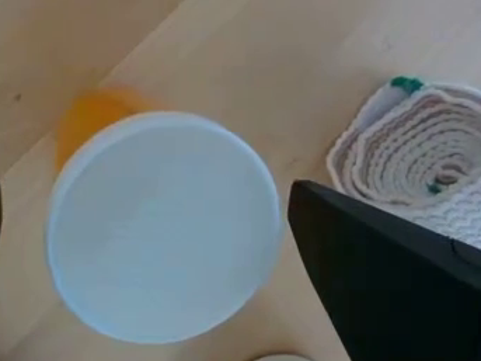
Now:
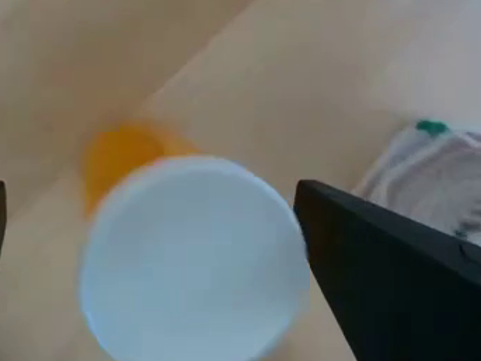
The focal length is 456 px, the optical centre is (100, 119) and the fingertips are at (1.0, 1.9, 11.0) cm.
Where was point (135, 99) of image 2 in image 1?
[105, 64]
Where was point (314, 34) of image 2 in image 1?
out of view
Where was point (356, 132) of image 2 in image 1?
[332, 91]
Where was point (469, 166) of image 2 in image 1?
[443, 121]
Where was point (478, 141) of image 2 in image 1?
[453, 95]
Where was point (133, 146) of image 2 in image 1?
[105, 111]
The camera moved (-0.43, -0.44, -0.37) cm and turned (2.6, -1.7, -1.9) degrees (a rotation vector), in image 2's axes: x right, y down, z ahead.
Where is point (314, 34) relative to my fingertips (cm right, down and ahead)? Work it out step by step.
Same point in image 1: out of view, so can't triangulate
Depth ~ 14.2 cm
Right of the camera = (x - centre x) * depth / focal length = (314 - 100) * 14.2 / 456 = 6.7 cm
Down from the camera = (y - centre y) * depth / focal length = (34 - 119) * 14.2 / 456 = -2.6 cm
Offset = (right, down, depth) - fingertips = (6.7, -2.6, 14.2) - (1.0, 1.9, 11.0) = (5.7, -4.5, 3.2) cm
Between the fingers? no
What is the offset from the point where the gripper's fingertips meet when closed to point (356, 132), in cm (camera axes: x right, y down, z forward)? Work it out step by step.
Same point in image 1: (332, 91)
Lens distortion: small
Corrected for the turn = (332, 91) rotated by (-2.6, 1.7, 1.9) degrees = (349, 119)
Parallax in y = 119 - 132 = -13 px
Pixels from centre = 119 - 119 = 0 px
Depth = (focal length * move down - pixels from centre * move ahead) / parallax = (456 * (-0.44) - 0 * (-0.37)) / (-13) = (-200.64 - 0) / (-13) = -200.64 / (-13) = 15.4 cm
Right of the camera = (x - centre x) * depth / focal length = (356 - 100) * 15.4 / 456 = 8.6 cm
Down from the camera = (y - centre y) * depth / focal length = (132 - 119) * 15.4 / 456 = 0.4 cm
Offset = (right, down, depth) - fingertips = (8.6, 0.4, 15.4) - (1.0, 1.9, 11.0) = (7.6, -1.5, 4.4) cm
Between the fingers? no
